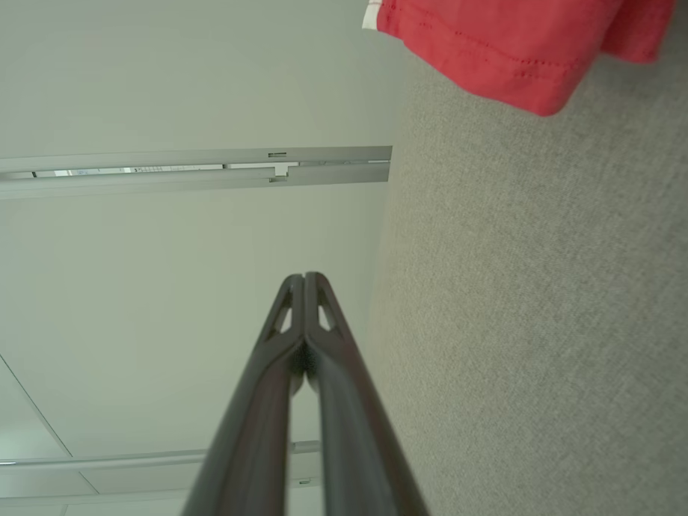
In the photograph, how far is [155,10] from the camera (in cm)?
48.2

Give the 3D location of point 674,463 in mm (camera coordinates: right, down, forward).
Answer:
(111, 69, 133)

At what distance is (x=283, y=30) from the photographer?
21.00 inches

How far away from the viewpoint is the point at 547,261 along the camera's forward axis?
187mm

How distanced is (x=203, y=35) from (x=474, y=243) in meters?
0.505

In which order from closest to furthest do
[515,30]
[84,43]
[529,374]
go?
[515,30] → [529,374] → [84,43]

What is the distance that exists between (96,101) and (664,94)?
0.653m

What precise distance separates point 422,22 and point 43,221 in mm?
711

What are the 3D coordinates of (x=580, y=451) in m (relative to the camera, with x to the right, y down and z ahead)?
(0.101, 0.083, 0.170)

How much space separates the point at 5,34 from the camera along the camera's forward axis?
0.447 metres

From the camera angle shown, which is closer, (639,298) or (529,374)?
(639,298)

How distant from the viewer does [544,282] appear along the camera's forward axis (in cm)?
18.9

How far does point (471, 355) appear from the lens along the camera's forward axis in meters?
0.252

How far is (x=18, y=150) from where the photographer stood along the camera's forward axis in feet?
1.716

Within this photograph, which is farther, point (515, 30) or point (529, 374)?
point (529, 374)

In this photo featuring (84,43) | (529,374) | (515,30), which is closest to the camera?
(515,30)

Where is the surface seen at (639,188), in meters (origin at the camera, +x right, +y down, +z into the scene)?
(0.105, -0.025, 0.143)

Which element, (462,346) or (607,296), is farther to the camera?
(462,346)

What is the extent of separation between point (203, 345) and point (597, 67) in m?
0.830

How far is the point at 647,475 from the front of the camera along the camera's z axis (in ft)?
0.466

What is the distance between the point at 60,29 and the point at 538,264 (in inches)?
25.98

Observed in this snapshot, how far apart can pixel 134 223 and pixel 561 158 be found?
658 millimetres

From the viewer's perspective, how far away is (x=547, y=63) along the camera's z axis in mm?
126
